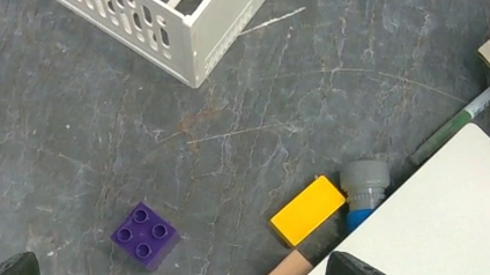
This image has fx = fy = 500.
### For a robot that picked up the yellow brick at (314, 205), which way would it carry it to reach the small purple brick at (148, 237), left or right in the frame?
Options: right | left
left

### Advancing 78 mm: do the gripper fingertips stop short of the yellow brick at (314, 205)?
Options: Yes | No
Yes

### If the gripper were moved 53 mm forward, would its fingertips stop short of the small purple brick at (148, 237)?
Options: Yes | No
Yes

